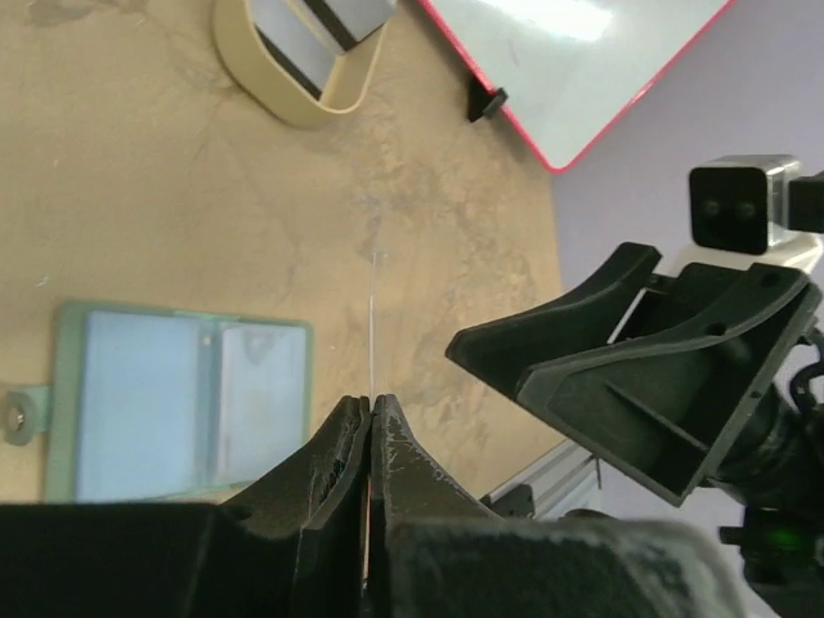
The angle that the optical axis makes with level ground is 39°.
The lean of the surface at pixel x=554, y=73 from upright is 49°.
